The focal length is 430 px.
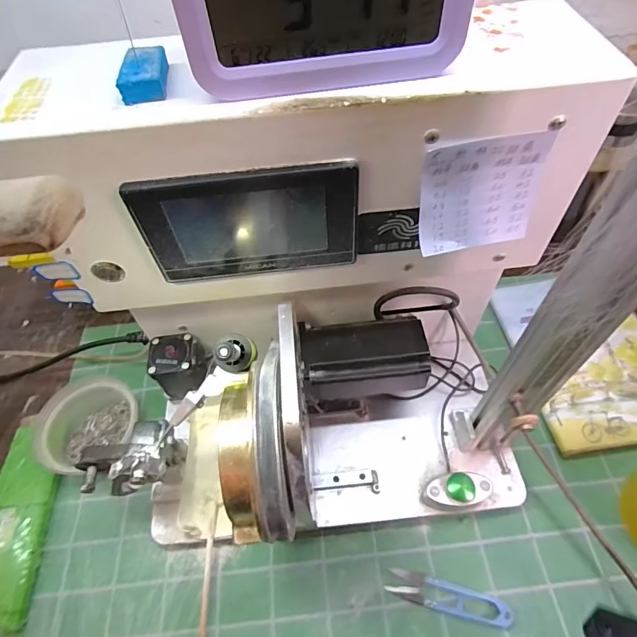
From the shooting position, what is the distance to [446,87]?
0.216 metres

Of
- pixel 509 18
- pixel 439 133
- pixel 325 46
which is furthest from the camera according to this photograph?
pixel 509 18

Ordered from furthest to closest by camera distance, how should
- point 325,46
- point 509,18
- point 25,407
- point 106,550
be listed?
point 25,407
point 106,550
point 509,18
point 325,46

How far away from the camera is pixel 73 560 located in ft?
1.391

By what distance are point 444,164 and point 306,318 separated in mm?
207

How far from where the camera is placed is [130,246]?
28.2 centimetres

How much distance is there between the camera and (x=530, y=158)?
0.827 feet

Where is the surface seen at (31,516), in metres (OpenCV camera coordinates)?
(-0.283, 0.194, 0.436)

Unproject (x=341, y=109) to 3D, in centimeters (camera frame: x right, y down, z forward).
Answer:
(1.2, -10.8, 21.5)

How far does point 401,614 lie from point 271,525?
0.191 meters

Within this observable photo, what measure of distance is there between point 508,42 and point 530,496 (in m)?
0.389

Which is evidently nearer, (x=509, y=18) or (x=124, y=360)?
(x=509, y=18)

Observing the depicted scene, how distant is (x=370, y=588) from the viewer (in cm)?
39.7

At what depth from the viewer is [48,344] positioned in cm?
56.3

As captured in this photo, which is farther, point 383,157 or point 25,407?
point 25,407

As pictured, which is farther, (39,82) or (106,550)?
(106,550)

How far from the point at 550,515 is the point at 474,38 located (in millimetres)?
408

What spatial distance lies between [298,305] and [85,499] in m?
0.295

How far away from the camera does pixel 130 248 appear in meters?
0.284

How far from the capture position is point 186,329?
16.85 inches

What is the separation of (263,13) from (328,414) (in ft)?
1.174

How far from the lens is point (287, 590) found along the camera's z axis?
1.313 ft

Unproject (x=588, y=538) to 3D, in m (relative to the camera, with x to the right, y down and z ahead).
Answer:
(0.240, 0.195, 0.403)
